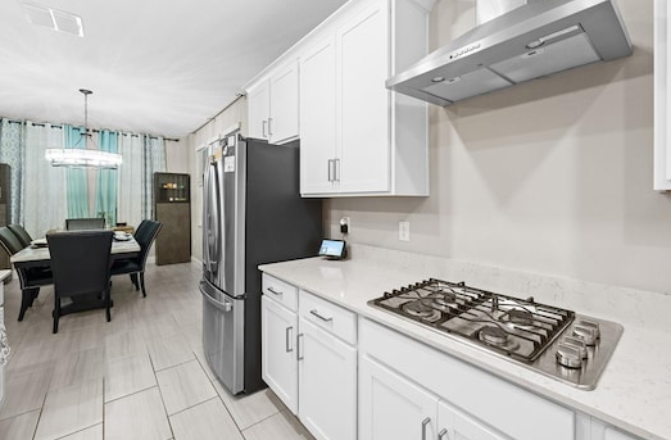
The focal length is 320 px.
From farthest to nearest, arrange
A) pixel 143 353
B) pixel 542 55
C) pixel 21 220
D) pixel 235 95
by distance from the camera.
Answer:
pixel 21 220 → pixel 235 95 → pixel 143 353 → pixel 542 55

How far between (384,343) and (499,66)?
1174 millimetres

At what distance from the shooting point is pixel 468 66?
1.18m

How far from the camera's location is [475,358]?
3.02 feet

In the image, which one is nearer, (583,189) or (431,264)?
(583,189)

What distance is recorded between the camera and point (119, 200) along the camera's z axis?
6.24 meters

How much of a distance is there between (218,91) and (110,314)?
2905mm

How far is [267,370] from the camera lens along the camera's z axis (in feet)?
7.01

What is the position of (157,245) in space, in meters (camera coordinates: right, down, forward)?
(-3.35, 0.46, 6.20)

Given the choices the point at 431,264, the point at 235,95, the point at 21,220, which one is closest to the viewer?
the point at 431,264

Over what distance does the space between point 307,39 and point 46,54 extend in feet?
9.03

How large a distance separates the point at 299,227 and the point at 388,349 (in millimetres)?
1321

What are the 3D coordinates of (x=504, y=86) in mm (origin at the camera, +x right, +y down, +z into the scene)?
(794, -626, 1420)

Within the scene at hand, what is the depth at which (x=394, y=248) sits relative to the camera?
2071 mm

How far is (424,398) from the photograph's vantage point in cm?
110

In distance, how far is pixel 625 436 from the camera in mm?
685

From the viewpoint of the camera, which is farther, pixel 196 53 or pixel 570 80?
pixel 196 53

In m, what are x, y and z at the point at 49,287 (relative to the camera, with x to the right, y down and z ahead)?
(-4.06, 0.95, 4.78)

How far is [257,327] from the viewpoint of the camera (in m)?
2.18

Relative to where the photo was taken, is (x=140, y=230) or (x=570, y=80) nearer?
(x=570, y=80)

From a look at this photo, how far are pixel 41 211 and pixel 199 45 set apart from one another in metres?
4.85

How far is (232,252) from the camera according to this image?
2.07 metres

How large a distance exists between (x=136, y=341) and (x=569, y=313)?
132 inches
